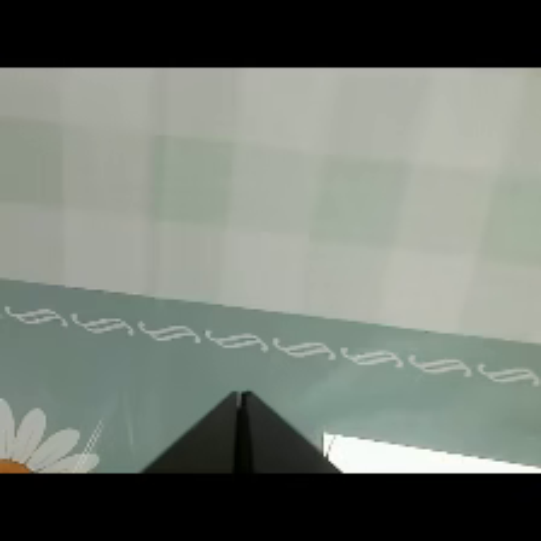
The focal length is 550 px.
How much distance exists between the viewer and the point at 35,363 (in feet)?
1.03

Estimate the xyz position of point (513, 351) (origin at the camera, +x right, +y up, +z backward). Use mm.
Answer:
(147, -27, -293)

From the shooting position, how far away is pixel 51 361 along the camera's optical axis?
31.2 cm

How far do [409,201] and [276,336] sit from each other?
0.316 feet

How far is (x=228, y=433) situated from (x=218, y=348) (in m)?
0.15

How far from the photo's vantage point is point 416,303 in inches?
11.21

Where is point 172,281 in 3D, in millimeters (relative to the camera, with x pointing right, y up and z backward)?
(-32, 10, -288)

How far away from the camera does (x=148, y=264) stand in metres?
0.28

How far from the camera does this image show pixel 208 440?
0.489 ft

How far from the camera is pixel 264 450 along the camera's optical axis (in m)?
0.14

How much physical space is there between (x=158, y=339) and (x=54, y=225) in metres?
0.08

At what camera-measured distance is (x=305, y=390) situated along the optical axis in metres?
0.31

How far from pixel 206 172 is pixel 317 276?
0.08 m

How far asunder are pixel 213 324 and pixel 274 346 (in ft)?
0.12

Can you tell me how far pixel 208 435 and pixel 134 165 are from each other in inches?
6.15

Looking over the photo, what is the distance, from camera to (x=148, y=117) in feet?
0.83

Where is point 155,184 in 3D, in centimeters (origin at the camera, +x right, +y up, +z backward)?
(-3.8, 5.6, -26.7)

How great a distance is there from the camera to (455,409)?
1.019 ft
